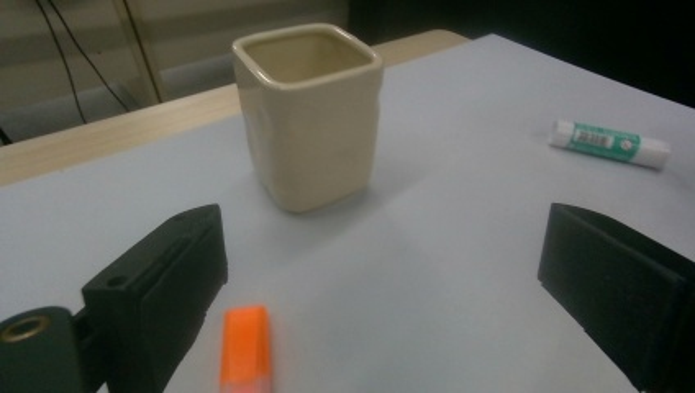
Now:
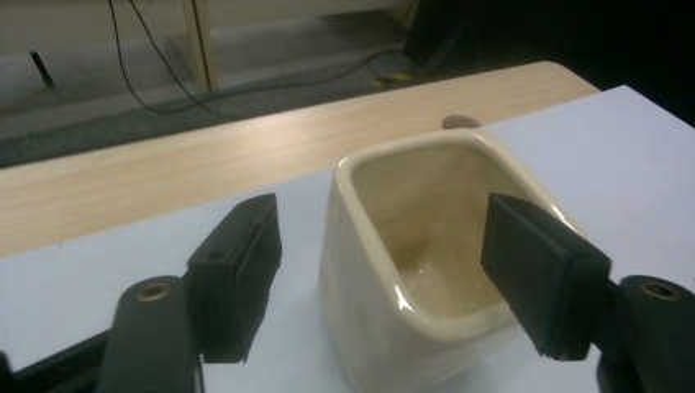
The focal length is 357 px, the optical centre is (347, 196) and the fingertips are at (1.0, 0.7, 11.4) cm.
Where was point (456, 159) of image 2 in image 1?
[318, 46]
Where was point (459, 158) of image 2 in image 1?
[320, 44]
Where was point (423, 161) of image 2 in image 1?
[297, 48]
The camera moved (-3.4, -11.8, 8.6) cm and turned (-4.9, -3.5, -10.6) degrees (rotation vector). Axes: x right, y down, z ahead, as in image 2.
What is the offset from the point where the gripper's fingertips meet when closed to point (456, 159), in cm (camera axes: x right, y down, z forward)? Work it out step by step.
In image 1: (318, 46)
Lens distortion: small
Without the rotation = (318, 46) rotated by (4.9, 3.5, 10.6) degrees = (371, 8)
Parallax in y = 8 − 159 = -151 px
Pixels from centre = 8 − 196 = -188 px
Depth = (focal length × move down − pixels from centre × move ahead) / parallax = (357 × (-11.8) − (-188) × 8.6) / (-151) = (-4212.6 − (-1616.8)) / (-151) = -2595.8 / (-151) = 17.2 cm
Right of the camera = (x − centre x) × depth / focal length = (456 − 347) × 17.2 / 357 = 5.3 cm
Down from the camera = (y − centre y) × depth / focal length = (159 − 196) × 17.2 / 357 = -1.8 cm
From the fingertips = (right, down, depth) − fingertips = (5.3, -1.8, 17.2) − (1.0, 0.7, 11.4) = (4.3, -2.5, 5.8) cm
Would the fingertips close on that exact spot? no
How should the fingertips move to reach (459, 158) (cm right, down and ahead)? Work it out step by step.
In image 1: (320, 44)
Lens distortion: small
Without the rotation = (320, 44) rotated by (4.9, 3.5, 10.6) degrees = (374, 6)
Parallax in y = 6 − 158 = -152 px
Pixels from centre = 6 − 196 = -190 px
Depth = (focal length × move down − pixels from centre × move ahead) / parallax = (357 × (-11.8) − (-190) × 8.6) / (-152) = (-4212.6 − (-1634)) / (-152) = -2578.6 / (-152) = 17.0 cm
Right of the camera = (x − centre x) × depth / focal length = (459 − 347) × 17.0 / 357 = 5.3 cm
Down from the camera = (y − centre y) × depth / focal length = (158 − 196) × 17.0 / 357 = -1.8 cm
From the fingertips = (right, down, depth) − fingertips = (5.3, -1.8, 17.0) − (1.0, 0.7, 11.4) = (4.3, -2.5, 5.6) cm
Would the fingertips close on that exact spot? no
